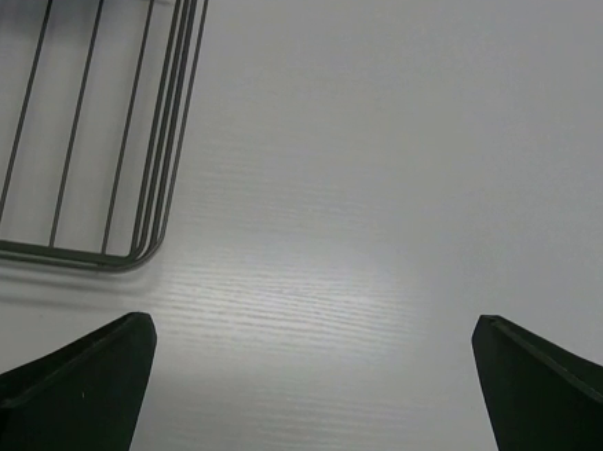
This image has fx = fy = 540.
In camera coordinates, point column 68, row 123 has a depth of 354mm.
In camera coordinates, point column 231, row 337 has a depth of 351mm.
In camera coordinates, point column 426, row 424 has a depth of 370mm.
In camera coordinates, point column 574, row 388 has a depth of 89mm.
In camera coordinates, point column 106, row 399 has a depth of 118mm.
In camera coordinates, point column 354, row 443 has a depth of 355mm.
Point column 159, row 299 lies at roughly 345mm from the camera.
